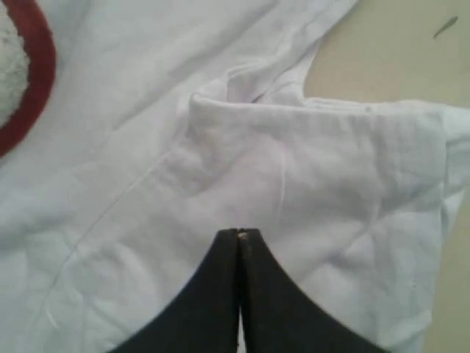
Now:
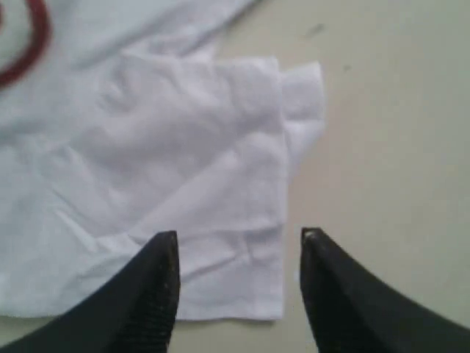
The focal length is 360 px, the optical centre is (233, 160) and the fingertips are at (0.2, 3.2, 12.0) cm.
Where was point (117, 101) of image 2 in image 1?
[193, 173]
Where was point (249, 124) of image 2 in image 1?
[397, 200]
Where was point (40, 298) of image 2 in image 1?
out of view
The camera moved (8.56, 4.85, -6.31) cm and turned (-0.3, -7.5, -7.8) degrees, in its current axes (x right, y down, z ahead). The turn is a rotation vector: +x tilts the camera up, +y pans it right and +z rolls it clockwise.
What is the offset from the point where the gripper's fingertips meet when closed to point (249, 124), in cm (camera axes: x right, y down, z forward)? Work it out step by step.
Match in image 1: (397, 200)
Lens distortion: small
Without the rotation = (397, 200) rotated by (0.3, 7.5, 7.8) degrees = (450, 228)
Parallax in x = 450 − 249 = 201 px
Pixels from centre = 450 − 233 = 217 px
Depth = (focal length × move right − pixels from centre × move ahead) / parallax = (360 × 8.56 − 217 × (-6.31)) / 201 = (3081.6 − (-1369.27)) / 201 = 4450.87 / 201 = 22.1 cm
Right of the camera = (x − centre x) × depth / focal length = (249 − 233) × 22.1 / 360 = 1.0 cm
Down from the camera = (y − centre y) × depth / focal length = (124 − 160) × 22.1 / 360 = -2.2 cm
From the fingertips = (right, down, depth) − fingertips = (1.0, -2.2, 22.1) − (0.2, 3.2, 12.0) = (0.8, -5.4, 10.1) cm
Between the fingers? no
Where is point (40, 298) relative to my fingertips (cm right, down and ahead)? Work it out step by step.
Match in image 1: out of view, so can't triangulate
Depth by eye ≈ 25.0 cm
Right of the camera ≈ -13.2 cm
Down from the camera ≈ 9.4 cm
From the fingertips = (right, down, depth) − fingertips = (-13.2, 9.4, 25.0) − (0.2, 3.2, 12.0) = (-13.4, 6.2, 13.0) cm
Between the fingers? no
